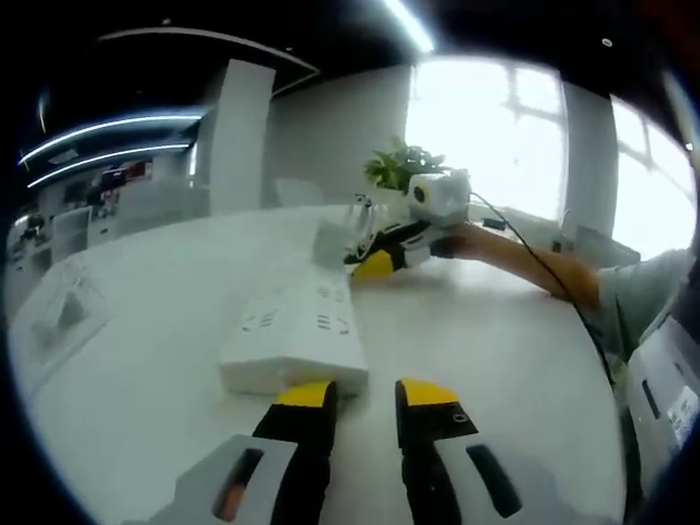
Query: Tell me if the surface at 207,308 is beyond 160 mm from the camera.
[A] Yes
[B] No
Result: A
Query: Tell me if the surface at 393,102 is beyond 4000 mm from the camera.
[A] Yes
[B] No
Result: B
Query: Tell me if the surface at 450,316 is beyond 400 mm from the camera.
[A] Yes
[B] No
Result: B
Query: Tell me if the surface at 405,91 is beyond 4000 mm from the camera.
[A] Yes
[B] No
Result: B
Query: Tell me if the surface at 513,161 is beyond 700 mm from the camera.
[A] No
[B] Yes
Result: B
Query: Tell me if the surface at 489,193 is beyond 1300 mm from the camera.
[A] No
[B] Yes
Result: B
